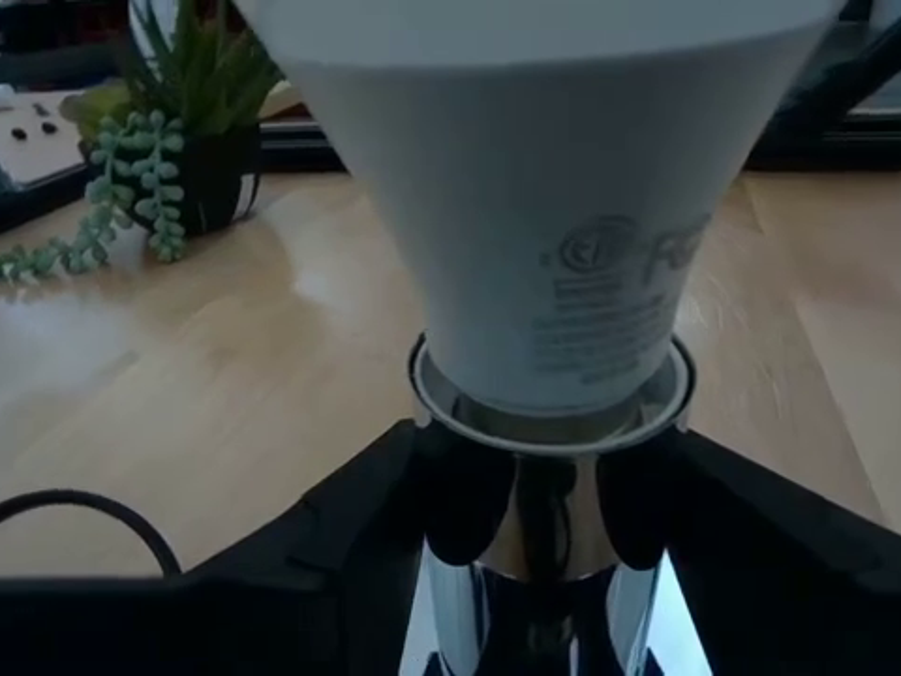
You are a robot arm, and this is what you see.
**Euclidean distance, fingertips → the bulb at pixel <543, 122>? Give it in cm. No need to be exact. Number only.**
7

